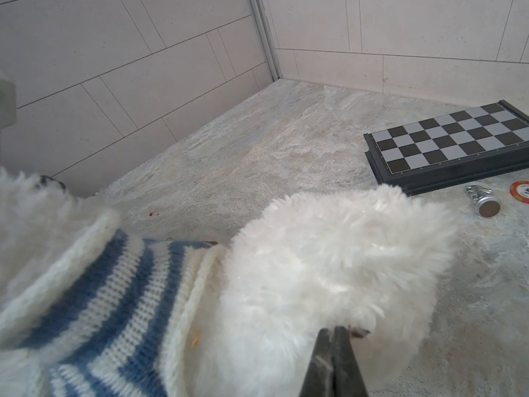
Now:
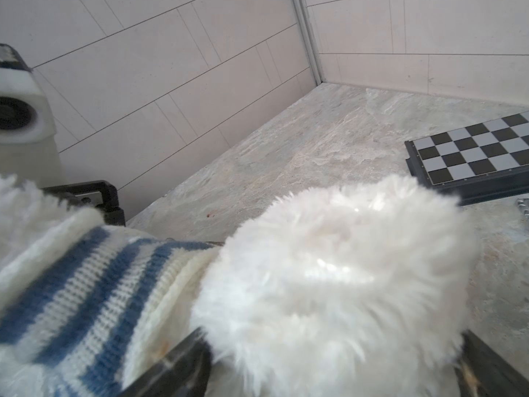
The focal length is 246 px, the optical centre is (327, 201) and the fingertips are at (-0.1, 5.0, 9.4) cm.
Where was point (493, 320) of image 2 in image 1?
[451, 297]
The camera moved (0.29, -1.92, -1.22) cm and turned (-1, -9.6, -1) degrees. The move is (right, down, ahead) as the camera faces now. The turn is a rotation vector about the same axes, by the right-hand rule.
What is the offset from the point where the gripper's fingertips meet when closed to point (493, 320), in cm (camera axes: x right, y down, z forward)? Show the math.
In image 1: (451, 297)
Lens distortion: small, but non-square pixels can throw off triangulation
Depth by eye ≈ 25.3 cm
Right of the camera ≈ 17.2 cm
Down from the camera ≈ 11.4 cm
From the fingertips = (right, down, depth) − fingertips = (17.2, 11.4, 25.3) − (-0.1, 5.0, 9.4) = (17.3, 6.4, 15.9) cm
Between the fingers? no
